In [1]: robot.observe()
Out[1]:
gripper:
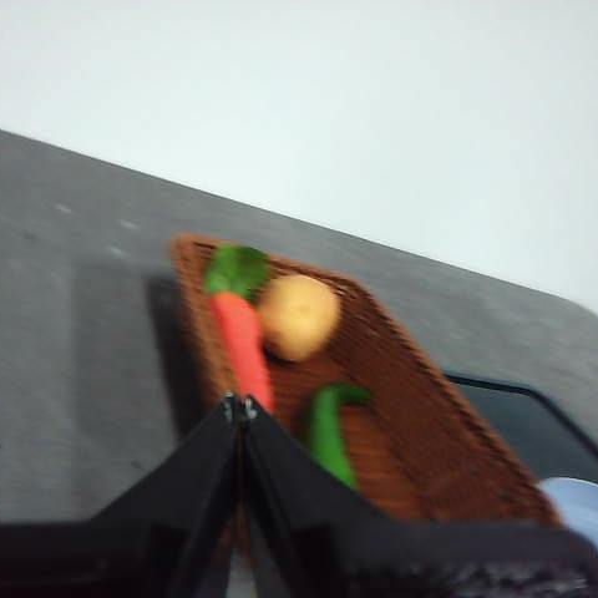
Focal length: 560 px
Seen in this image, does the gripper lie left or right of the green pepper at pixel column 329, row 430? left
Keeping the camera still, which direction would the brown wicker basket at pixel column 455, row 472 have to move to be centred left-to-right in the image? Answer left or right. left
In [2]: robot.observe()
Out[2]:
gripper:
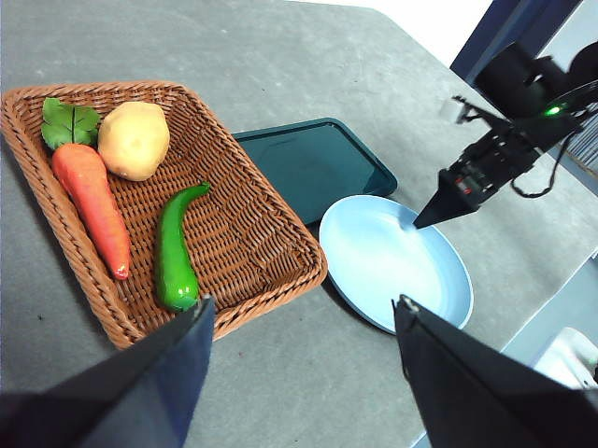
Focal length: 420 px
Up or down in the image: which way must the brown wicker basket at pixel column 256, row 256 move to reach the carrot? up
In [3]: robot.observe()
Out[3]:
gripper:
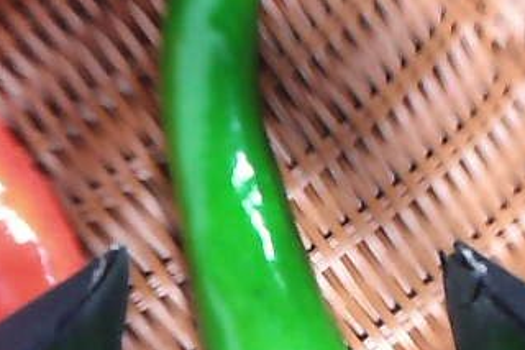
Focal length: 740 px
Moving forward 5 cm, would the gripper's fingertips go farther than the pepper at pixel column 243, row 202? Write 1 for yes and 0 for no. 1
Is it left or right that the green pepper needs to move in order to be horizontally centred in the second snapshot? right
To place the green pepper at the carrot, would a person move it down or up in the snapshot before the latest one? up
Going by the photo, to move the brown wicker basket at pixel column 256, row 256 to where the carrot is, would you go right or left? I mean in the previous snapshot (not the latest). left
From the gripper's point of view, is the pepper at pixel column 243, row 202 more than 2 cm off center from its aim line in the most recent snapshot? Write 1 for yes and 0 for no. 0
